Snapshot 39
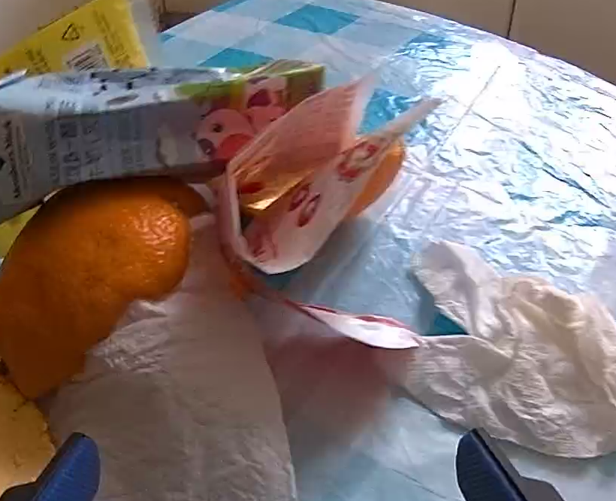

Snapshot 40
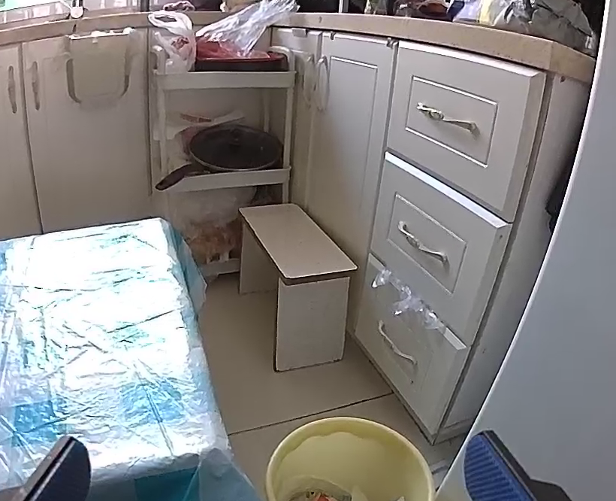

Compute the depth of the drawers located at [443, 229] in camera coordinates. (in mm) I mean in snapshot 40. Somewhere near 731 millimetres.
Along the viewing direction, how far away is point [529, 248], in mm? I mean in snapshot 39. The depth is 188 millimetres.
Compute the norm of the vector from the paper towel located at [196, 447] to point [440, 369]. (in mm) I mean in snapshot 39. 81 millimetres
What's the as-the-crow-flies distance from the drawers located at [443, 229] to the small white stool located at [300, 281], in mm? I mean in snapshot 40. That's roughly 336 millimetres.
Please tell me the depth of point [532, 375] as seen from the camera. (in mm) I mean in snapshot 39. It's roughly 136 millimetres from the lens.
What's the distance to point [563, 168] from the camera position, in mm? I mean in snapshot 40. Roughly 589 millimetres from the viewpoint.
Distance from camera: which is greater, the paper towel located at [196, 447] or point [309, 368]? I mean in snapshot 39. The more distant is point [309, 368].
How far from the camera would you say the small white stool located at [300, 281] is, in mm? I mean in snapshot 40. The depth is 948 millimetres.
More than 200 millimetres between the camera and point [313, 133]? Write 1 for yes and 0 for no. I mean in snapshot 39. 0
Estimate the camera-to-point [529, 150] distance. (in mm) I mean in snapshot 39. That's 238 millimetres.
